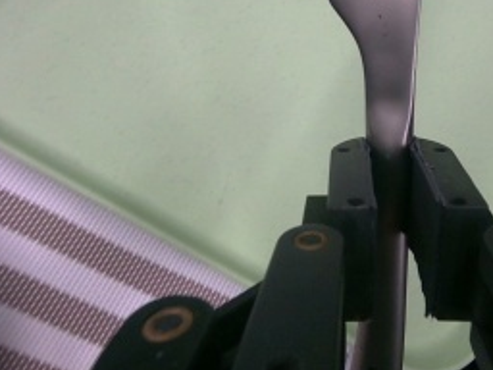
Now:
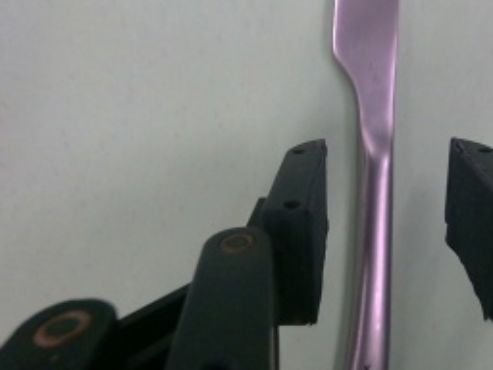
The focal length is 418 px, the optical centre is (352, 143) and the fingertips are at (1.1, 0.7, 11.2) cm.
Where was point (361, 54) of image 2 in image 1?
[367, 2]
